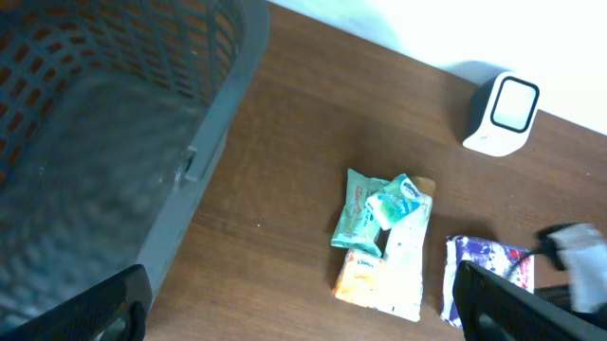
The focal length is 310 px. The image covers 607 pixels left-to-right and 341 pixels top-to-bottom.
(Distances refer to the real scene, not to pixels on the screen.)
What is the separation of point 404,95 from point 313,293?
1.259ft

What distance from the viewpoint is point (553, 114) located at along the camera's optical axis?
626 mm

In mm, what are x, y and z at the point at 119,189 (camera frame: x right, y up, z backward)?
(-255, -26, -421)

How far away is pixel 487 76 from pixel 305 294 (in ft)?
1.70

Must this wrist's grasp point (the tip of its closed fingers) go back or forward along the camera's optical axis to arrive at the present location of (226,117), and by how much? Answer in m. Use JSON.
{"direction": "forward", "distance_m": 0.121}

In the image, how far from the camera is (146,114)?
17.71 inches

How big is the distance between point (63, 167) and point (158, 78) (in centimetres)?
17.6

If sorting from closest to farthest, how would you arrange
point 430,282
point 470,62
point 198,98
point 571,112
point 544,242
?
point 544,242 → point 198,98 → point 430,282 → point 470,62 → point 571,112

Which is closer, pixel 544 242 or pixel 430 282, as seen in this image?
pixel 544 242

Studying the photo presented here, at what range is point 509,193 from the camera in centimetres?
56.6

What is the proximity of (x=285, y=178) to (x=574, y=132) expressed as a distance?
1.984 ft

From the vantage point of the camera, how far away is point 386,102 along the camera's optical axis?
56.0 centimetres

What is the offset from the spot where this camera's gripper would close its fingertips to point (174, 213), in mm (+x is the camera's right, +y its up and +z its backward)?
(-86, 5, -109)

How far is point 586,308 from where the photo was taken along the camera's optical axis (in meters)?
0.28

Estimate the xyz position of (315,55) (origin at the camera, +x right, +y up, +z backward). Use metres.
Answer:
(0.020, 0.209, -0.555)

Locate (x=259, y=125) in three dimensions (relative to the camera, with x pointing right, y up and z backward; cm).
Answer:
(-7.4, 7.5, -50.7)

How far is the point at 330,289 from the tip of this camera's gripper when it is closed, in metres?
0.41

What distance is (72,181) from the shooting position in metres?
0.41

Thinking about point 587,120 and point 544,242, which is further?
point 587,120

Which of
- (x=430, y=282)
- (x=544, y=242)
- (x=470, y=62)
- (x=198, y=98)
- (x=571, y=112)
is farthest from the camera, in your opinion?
(x=571, y=112)

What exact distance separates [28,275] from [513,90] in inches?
29.68

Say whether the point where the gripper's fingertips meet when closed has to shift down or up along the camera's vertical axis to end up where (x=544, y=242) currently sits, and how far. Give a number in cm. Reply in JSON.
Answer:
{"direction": "down", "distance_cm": 3.9}

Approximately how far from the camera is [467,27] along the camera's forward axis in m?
0.50

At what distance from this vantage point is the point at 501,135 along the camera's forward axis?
0.52 meters

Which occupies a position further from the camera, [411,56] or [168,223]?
[411,56]

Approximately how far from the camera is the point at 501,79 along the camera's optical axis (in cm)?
50.7

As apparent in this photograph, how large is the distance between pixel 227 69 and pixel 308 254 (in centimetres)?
29.2
